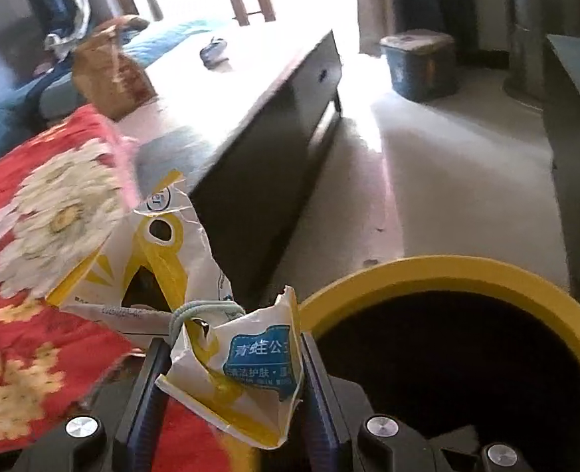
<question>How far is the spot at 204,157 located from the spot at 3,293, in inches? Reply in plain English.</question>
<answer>The Euclidean distance from the spot at 204,157 to the spot at 3,293 measures 19.0 in.</answer>
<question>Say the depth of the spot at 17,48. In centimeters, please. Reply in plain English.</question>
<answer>The distance between the lens and the spot at 17,48 is 231.7 cm.</answer>
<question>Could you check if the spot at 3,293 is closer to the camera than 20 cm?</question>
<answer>No</answer>
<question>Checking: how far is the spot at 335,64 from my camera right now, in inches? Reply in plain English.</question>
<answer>Looking through the camera, the spot at 335,64 is about 58.1 in away.</answer>
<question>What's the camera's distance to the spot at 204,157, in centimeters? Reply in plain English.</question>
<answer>In this image, the depth of the spot at 204,157 is roughly 72.7 cm.</answer>
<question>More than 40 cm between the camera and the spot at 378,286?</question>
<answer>No</answer>
